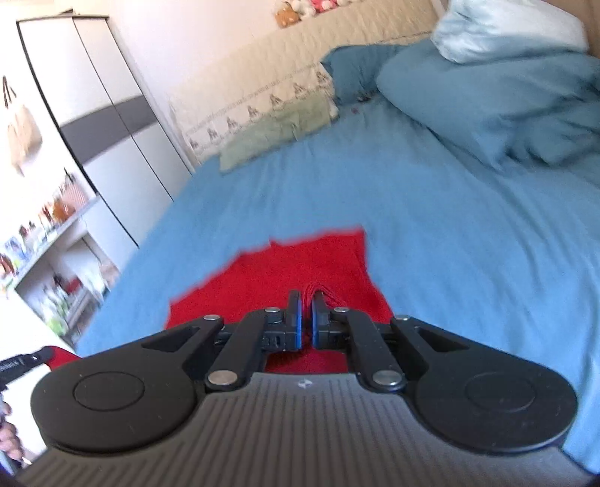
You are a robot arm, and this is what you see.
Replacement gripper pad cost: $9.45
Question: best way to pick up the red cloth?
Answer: Pinch a fold and lift gently.

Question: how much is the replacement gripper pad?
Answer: The replacement gripper pad costs $9.45.

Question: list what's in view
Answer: A bed with blue bedding and pillows, a red cloth, a wardrobe, a cluttered shelf, a hanging bag, some plush toys and the gripper.

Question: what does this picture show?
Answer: A wrist-camera view of a bedroom, with a black gripper in front of a red cloth on a blue-covered bed.

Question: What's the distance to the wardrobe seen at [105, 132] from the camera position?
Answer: Around 1.22 meters

